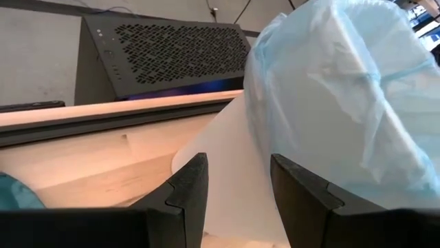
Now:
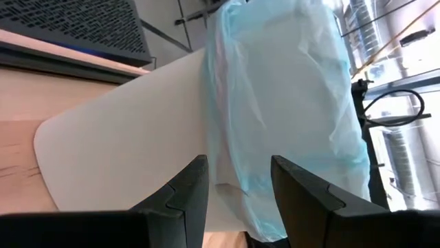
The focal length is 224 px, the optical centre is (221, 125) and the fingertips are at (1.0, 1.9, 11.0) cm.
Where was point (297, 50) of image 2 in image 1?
[309, 77]
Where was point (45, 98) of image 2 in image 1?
[174, 136]
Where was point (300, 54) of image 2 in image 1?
[313, 80]
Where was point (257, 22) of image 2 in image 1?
[287, 47]
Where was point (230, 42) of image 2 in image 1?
[264, 75]
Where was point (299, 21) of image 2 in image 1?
[317, 39]
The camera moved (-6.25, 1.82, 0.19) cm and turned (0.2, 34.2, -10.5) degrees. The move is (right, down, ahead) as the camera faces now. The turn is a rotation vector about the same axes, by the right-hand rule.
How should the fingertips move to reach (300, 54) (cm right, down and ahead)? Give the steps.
Same point in image 1: (313, 80)
Lens distortion: small
With the camera's turn undone = (313, 80) rotated by (-0.2, -34.2, 10.5) degrees = (181, 88)
Shift in x = 181 - 300 = -119 px
Pixels from centre = 181 - 221 = -40 px
Depth = (focal length * move right - pixels from centre * move ahead) / shift = (224 * (-6.25) - (-40) * 0.19) / (-119) = (-1400 - (-7.6)) / (-119) = -1392.4 / (-119) = 11.7 cm
Right of the camera = (x - centre x) * depth / focal length = (300 - 221) * 11.7 / 224 = 4.1 cm
Down from the camera = (y - centre y) * depth / focal length = (54 - 125) * 11.7 / 224 = -3.7 cm
From the fingertips = (right, down, depth) - fingertips = (4.1, -3.7, 11.7) - (1.0, 1.9, 11.0) = (3.1, -5.6, 0.7) cm
Would closing now pinch that exact spot? no
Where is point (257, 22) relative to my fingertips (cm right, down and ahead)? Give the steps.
Same point in image 1: (287, 47)
Lens distortion: small
With the camera's turn undone = (287, 47) rotated by (-0.2, -34.2, 10.5) degrees = (163, 49)
Shift in x = 163 - 257 = -94 px
Pixels from centre = 163 - 221 = -58 px
Depth = (focal length * move right - pixels from centre * move ahead) / shift = (224 * (-6.25) - (-58) * 0.19) / (-94) = (-1400 - (-11.02)) / (-94) = -1388.98 / (-94) = 14.8 cm
Right of the camera = (x - centre x) * depth / focal length = (257 - 221) * 14.8 / 224 = 2.4 cm
Down from the camera = (y - centre y) * depth / focal length = (22 - 125) * 14.8 / 224 = -6.8 cm
From the fingertips = (right, down, depth) - fingertips = (2.4, -6.8, 14.8) - (1.0, 1.9, 11.0) = (1.4, -8.7, 3.8) cm
Would closing now pinch that exact spot? no
